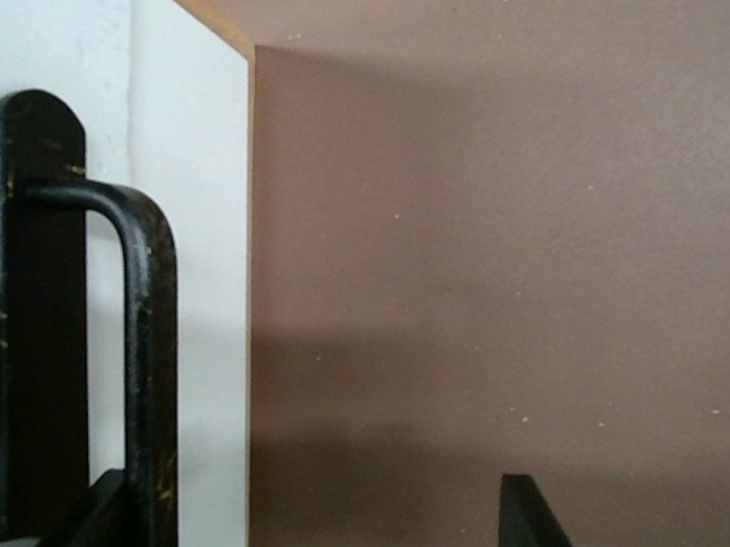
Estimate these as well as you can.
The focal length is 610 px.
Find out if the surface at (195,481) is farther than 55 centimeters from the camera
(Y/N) N.
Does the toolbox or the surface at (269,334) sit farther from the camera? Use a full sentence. I can't tell, because I don't see any toolbox.
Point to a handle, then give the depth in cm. (143,414), 13.3 centimeters
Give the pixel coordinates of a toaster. The camera can't see the toaster from here.
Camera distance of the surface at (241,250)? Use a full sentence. From where the picture was taken, the surface at (241,250) is about 28.1 centimeters away.
